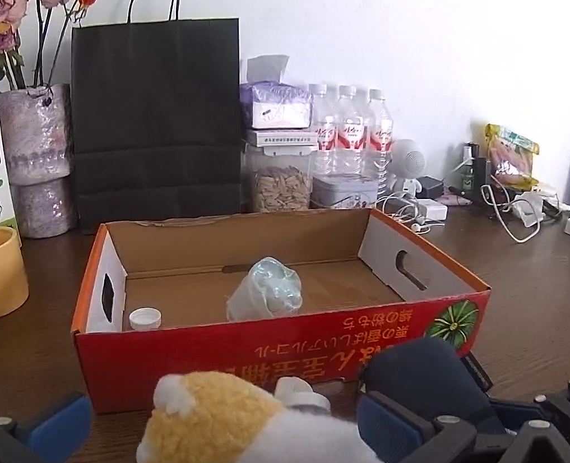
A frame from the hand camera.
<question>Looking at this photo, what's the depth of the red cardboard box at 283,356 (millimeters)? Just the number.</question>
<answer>278</answer>
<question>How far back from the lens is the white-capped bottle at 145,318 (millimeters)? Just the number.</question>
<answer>364</answer>
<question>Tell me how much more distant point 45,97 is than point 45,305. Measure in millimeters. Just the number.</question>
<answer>122</answer>
